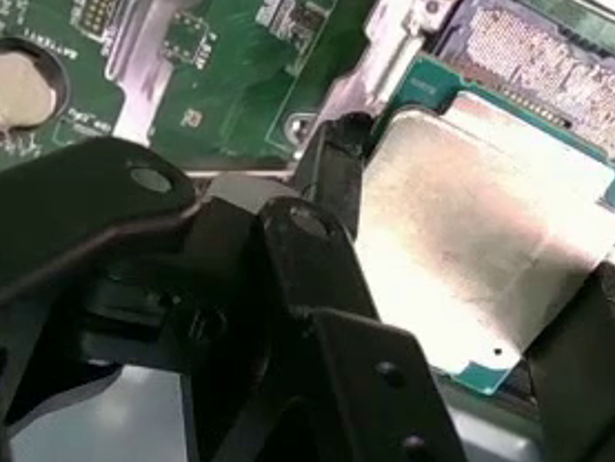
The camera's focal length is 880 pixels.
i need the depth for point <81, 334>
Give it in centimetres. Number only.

10.6

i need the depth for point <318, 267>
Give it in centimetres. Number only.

10.7

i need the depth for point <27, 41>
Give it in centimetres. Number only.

22.1

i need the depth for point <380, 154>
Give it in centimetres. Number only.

13.8

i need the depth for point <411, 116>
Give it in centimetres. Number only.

13.5

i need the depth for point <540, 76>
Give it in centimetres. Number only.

20.5

